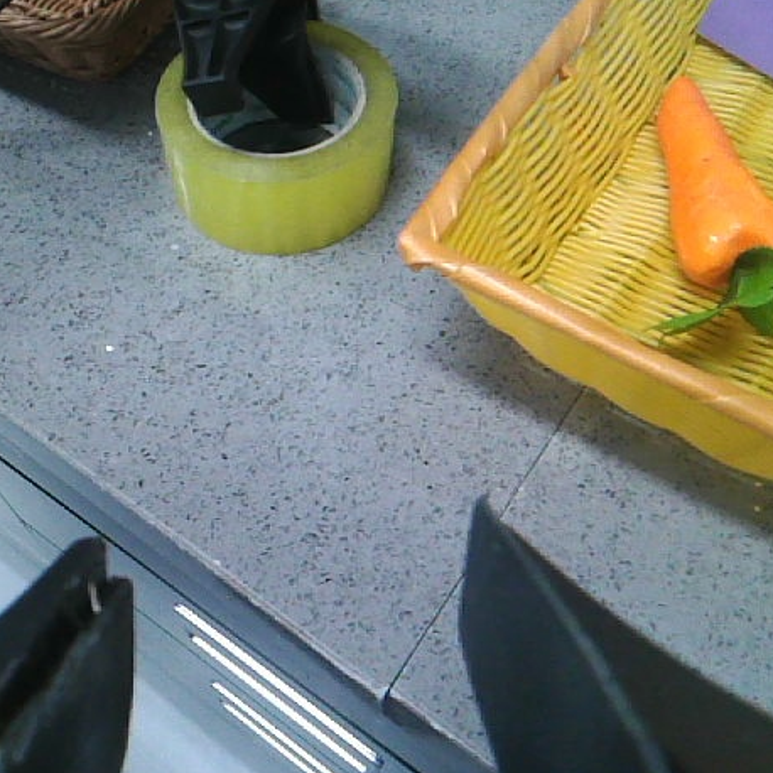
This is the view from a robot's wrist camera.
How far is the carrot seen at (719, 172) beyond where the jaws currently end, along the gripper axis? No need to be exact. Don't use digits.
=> Two hundred fifty-two millimetres
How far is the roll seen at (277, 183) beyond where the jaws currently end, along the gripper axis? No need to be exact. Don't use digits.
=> Two hundred sixty-four millimetres
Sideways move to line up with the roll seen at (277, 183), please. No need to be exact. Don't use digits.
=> Left four millimetres
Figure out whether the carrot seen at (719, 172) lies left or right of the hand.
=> Right
